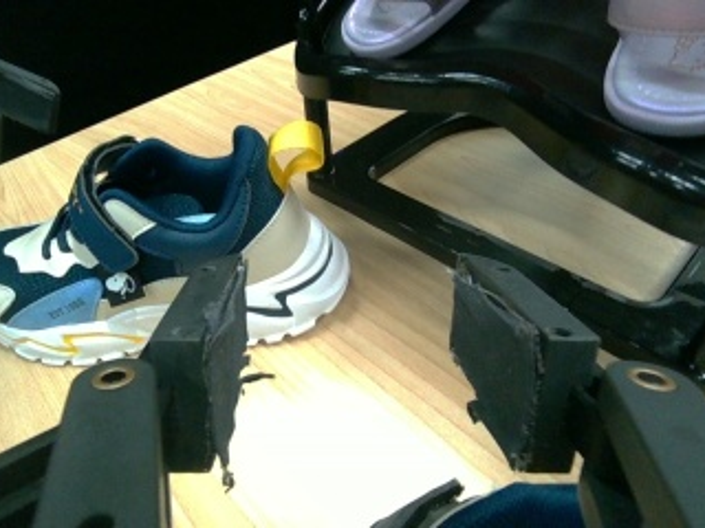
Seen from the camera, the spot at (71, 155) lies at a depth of 42.6 cm.
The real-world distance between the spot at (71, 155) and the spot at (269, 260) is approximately 31.3 cm.
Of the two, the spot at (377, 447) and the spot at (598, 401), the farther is the spot at (377, 447).
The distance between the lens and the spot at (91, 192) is 21.2 cm.
